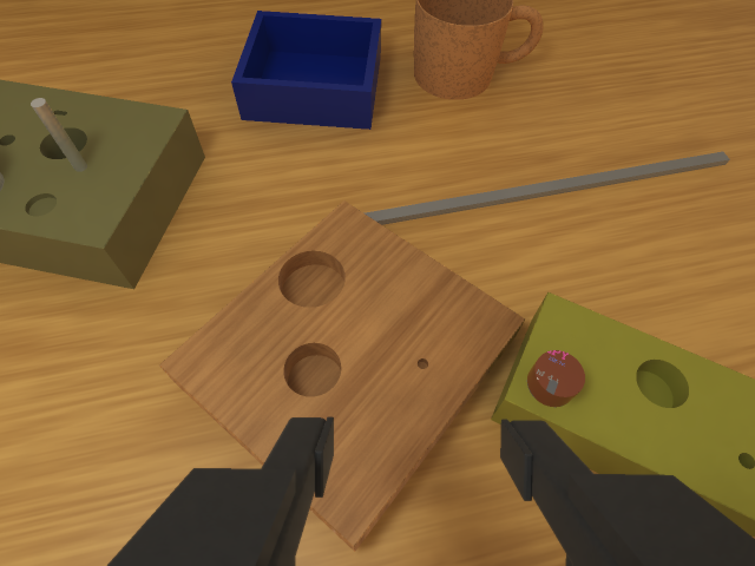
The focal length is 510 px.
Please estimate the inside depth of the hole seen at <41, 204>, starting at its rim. approximately 4 mm
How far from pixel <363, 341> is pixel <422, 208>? approximately 126 mm
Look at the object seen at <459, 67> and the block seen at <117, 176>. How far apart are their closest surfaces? approximately 193 mm
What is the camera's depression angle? approximately 58°
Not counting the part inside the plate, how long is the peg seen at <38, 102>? approximately 51 mm
